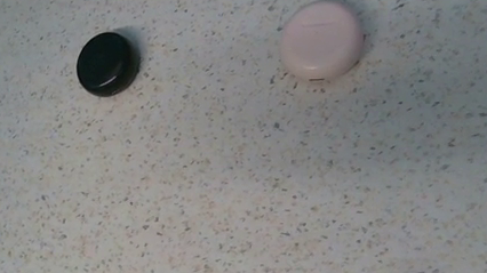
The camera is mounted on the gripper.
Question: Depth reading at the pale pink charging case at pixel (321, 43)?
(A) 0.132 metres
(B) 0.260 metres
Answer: (B)

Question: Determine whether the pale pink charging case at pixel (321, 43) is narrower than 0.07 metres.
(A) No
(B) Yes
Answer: (B)

